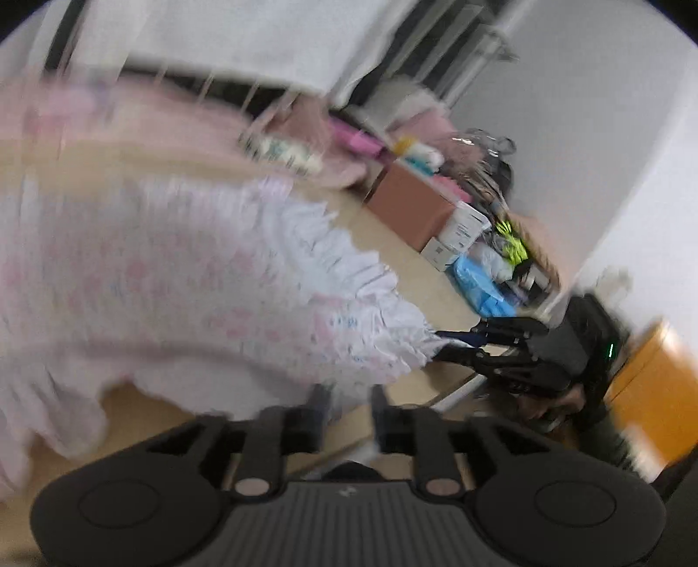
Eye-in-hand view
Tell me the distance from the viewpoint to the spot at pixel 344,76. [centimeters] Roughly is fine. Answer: 71
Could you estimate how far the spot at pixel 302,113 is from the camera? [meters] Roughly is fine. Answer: 0.71
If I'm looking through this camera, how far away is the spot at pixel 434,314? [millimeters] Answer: 462
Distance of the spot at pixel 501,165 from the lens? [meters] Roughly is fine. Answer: 0.96
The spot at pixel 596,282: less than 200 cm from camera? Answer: yes
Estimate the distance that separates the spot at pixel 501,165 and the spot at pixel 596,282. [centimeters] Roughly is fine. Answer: 86
